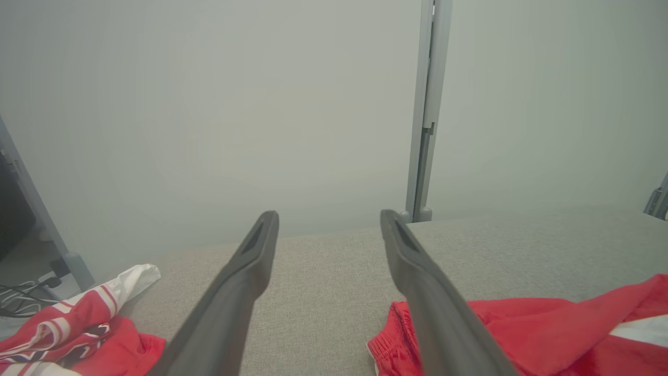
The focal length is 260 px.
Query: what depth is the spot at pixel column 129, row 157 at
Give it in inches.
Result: 23.7 in
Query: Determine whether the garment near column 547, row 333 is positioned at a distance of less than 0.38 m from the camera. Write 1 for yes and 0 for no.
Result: 1
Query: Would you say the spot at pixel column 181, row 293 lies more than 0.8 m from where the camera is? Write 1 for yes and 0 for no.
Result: 0
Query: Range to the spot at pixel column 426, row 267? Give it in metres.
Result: 0.075 m
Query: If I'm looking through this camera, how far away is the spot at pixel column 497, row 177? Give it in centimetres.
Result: 79.4 cm
